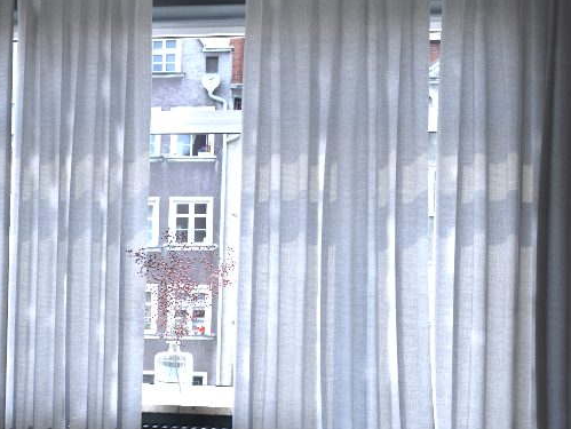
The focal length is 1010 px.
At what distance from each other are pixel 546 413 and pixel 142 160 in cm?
214

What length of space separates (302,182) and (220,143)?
0.69 metres

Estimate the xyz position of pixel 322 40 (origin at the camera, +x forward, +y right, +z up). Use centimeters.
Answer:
(460, 17, 77)

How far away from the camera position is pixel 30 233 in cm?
483

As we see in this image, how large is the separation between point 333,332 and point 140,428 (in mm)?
1020

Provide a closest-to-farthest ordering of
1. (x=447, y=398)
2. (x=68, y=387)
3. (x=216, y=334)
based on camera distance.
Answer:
(x=447, y=398) < (x=68, y=387) < (x=216, y=334)

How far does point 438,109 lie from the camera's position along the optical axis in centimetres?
445

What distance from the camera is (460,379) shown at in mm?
4246

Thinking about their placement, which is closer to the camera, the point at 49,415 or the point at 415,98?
the point at 415,98

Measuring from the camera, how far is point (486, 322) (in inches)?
167

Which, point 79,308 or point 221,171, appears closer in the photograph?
point 79,308

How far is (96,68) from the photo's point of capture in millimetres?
4863

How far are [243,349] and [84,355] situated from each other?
2.50 feet

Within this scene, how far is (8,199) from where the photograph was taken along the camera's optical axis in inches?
192

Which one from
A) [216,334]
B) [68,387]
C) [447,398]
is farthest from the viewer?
[216,334]

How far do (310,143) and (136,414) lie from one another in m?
1.46

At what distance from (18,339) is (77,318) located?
29 cm

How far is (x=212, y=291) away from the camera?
486 cm

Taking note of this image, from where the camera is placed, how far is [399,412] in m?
4.27

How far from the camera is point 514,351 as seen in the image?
4237mm

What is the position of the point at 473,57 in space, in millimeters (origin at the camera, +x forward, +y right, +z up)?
(4398, 812, 677)

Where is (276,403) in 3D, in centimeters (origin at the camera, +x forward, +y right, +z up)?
(445, -4, -83)
